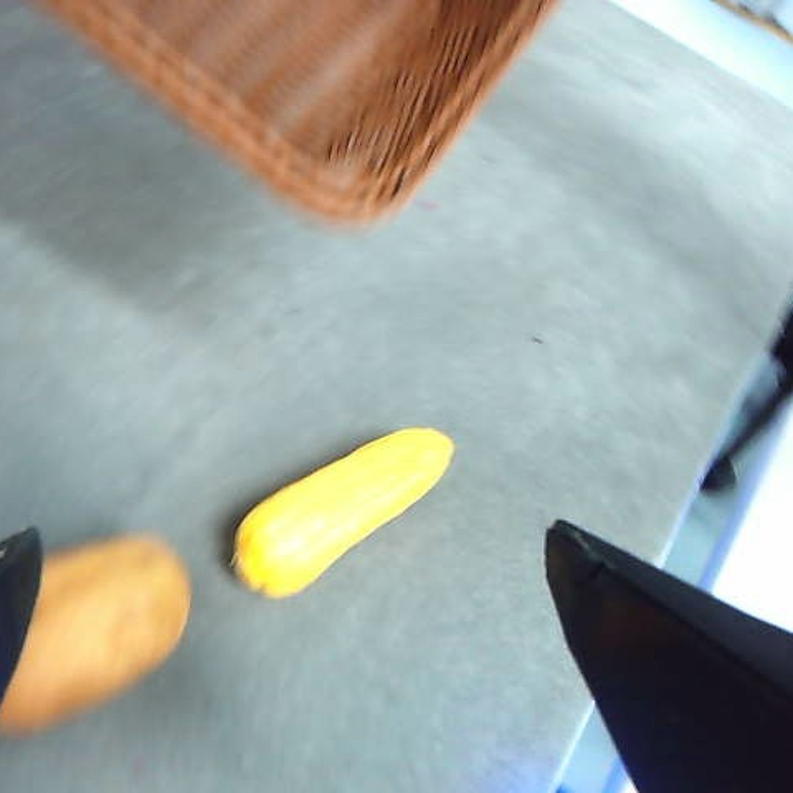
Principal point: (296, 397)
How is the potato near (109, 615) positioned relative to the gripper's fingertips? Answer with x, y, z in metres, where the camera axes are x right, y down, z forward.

[-0.072, 0.057, 0.156]

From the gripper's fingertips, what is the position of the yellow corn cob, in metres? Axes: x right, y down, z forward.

[0.007, 0.031, 0.218]

